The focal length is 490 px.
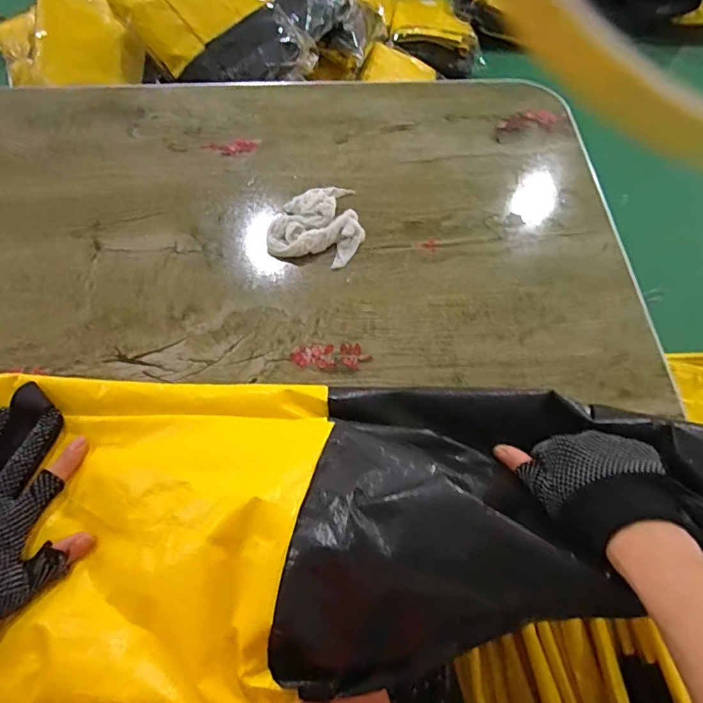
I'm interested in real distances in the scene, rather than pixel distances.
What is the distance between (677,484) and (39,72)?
113.7 centimetres

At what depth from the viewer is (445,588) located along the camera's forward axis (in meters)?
0.328

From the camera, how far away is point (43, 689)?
336mm

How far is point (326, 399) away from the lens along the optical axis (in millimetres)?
419

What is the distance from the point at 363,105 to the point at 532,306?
0.340 m

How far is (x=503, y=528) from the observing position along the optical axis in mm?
327

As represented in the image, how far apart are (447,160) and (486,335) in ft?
0.755

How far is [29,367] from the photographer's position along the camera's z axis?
1.476 feet

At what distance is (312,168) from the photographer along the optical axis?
1.874 ft

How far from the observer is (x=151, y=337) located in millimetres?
469

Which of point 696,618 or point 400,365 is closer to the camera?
point 696,618

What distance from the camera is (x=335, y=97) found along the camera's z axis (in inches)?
24.30

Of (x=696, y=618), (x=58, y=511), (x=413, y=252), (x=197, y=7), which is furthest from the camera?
(x=197, y=7)

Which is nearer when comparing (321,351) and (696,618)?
(696,618)

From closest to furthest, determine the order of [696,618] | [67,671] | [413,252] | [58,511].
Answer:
[696,618]
[67,671]
[58,511]
[413,252]

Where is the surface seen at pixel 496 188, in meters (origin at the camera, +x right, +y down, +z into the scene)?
(0.169, -0.190, 0.570)

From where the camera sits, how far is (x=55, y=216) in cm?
51.3

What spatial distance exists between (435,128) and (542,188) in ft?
0.504

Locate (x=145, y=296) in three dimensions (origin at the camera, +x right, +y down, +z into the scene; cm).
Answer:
(-20.5, -5.5, 48.6)

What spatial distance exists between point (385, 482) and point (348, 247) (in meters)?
0.267

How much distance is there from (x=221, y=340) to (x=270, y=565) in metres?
0.222

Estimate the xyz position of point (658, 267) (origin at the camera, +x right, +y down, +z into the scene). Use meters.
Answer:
(0.925, -0.253, 1.474)

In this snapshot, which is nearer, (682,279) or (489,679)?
(489,679)
